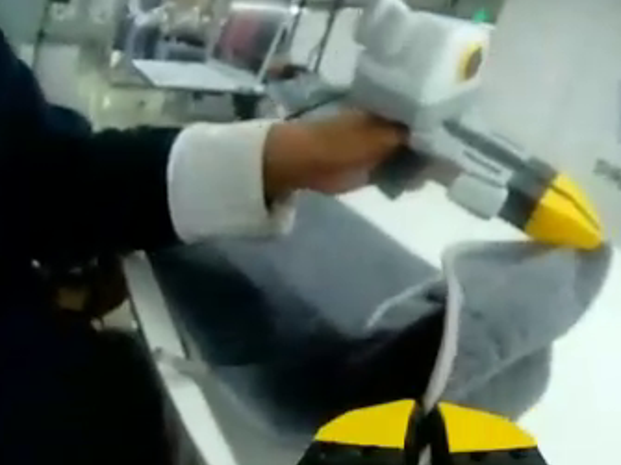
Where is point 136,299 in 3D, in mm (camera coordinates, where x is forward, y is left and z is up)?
(318, 156, -57)

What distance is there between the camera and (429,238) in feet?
1.974

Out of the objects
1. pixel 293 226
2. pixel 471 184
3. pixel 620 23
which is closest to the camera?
pixel 471 184

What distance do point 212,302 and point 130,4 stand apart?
532.6 cm

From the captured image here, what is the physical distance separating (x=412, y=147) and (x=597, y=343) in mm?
388

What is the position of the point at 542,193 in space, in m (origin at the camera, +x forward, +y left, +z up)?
(0.198, -0.133, 0.023)

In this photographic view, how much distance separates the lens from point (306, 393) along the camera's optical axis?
0.868ft

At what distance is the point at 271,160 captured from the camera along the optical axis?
279 mm

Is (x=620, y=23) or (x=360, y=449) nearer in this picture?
(x=360, y=449)

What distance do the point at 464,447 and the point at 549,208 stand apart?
16.5cm

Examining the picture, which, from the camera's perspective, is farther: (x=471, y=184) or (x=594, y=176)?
(x=594, y=176)

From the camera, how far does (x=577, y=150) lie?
230.4 centimetres

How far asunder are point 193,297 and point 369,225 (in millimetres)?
309

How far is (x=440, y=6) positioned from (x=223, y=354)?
14.156 ft

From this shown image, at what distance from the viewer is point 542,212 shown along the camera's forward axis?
19.4 cm

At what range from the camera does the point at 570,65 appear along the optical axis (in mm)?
2163

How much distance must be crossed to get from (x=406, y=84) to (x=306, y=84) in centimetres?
263.3

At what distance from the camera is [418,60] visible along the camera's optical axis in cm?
20.4

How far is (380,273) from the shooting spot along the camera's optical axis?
446 millimetres

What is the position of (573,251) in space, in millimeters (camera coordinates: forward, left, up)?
(194, -153, -12)

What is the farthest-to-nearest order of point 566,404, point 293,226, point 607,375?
point 293,226, point 607,375, point 566,404

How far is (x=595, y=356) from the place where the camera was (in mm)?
359

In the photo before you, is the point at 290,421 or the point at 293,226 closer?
the point at 290,421
